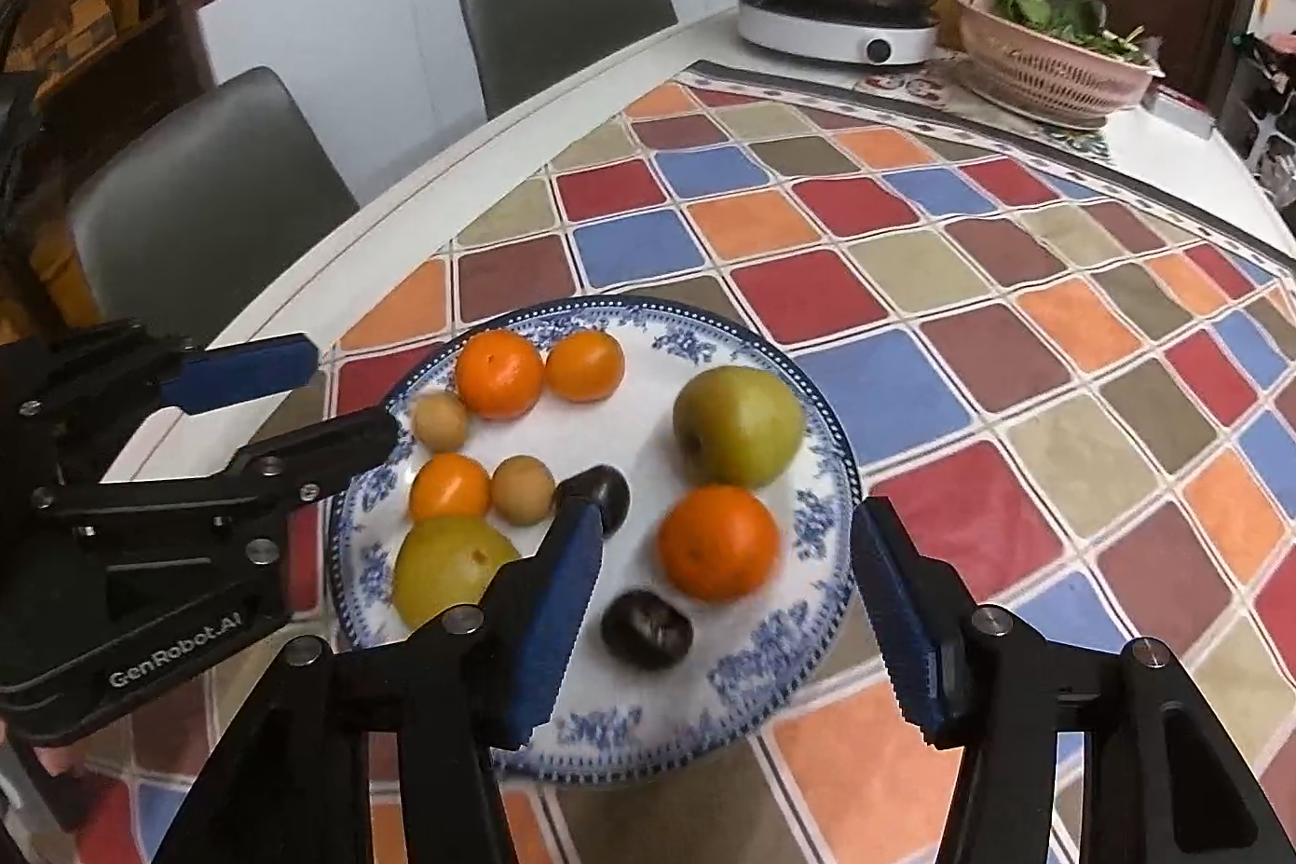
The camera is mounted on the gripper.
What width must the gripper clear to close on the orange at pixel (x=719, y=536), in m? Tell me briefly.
I'd put it at 0.039 m.
